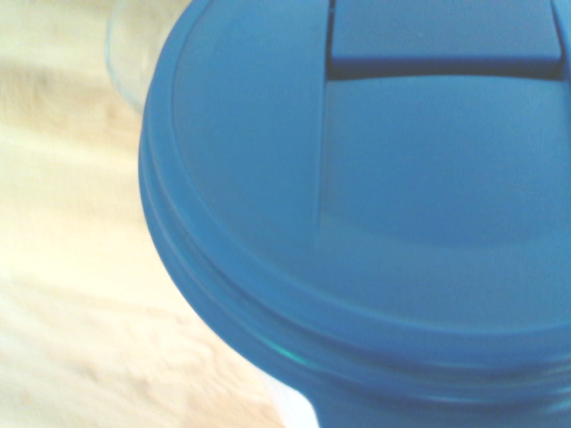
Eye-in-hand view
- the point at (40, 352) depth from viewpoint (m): 0.39
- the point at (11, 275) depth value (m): 0.40
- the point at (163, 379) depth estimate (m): 0.38
